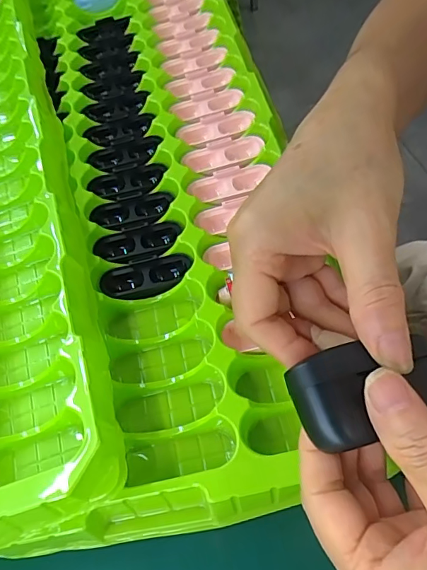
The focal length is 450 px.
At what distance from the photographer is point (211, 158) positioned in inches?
14.34

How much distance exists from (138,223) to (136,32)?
0.765ft

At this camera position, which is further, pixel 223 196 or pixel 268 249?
pixel 223 196

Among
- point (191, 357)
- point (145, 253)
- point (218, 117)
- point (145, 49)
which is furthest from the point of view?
point (145, 49)

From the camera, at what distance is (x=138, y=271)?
12.32 inches

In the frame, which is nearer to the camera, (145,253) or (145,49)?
(145,253)

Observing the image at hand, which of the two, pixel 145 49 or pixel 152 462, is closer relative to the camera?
pixel 152 462

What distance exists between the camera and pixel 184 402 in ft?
0.88

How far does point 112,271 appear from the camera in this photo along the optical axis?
312mm

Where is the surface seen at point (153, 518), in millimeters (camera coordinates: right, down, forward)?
(-33, 127, 230)

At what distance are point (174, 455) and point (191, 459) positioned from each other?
0.033ft

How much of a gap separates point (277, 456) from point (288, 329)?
0.231 ft

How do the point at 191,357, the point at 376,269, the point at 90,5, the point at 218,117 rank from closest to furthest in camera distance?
the point at 376,269
the point at 191,357
the point at 218,117
the point at 90,5

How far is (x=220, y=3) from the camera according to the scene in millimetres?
451

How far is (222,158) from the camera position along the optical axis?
366mm

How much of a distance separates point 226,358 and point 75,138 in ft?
0.79

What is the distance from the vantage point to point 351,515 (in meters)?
0.16

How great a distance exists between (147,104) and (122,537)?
338 millimetres

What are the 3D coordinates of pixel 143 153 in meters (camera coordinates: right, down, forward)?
(-0.058, -0.106, 0.374)

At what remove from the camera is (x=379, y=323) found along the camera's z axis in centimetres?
17.2

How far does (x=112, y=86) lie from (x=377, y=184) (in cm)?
32.5

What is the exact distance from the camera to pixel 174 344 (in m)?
0.29

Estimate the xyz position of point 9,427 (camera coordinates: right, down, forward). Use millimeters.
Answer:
(-117, 82, 244)
